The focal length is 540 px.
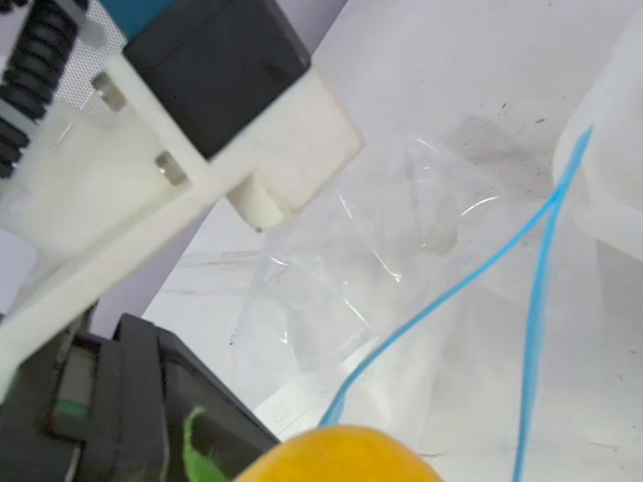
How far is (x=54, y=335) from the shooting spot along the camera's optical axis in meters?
0.112

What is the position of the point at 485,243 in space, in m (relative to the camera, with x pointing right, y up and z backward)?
(0.103, -0.003, -0.344)

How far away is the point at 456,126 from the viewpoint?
1.357 ft

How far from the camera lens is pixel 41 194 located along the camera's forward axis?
11.1cm

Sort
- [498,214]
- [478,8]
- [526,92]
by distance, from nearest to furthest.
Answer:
[498,214]
[526,92]
[478,8]

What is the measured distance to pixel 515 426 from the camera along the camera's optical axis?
275mm

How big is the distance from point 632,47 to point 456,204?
17.2 cm

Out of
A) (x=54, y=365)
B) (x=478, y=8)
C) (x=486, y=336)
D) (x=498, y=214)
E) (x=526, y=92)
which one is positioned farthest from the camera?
(x=478, y=8)

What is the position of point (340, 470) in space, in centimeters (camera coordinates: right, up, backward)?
(0.2, -2.8, -6.8)

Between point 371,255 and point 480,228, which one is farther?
point 371,255

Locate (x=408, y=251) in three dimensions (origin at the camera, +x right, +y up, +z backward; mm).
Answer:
(61, -8, -385)

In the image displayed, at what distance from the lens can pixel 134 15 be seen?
0.107 m

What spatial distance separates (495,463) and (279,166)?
0.222m

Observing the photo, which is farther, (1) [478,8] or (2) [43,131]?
(1) [478,8]

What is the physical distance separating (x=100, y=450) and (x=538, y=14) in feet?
1.392

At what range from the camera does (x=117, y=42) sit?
0.375ft

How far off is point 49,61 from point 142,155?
0.024 meters

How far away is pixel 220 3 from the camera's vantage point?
106 mm

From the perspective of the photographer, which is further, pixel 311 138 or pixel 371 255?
pixel 371 255

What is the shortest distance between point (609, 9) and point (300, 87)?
339 millimetres

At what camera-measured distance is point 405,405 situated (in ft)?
1.060

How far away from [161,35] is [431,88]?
381 mm

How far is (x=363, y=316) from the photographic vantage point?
383 millimetres
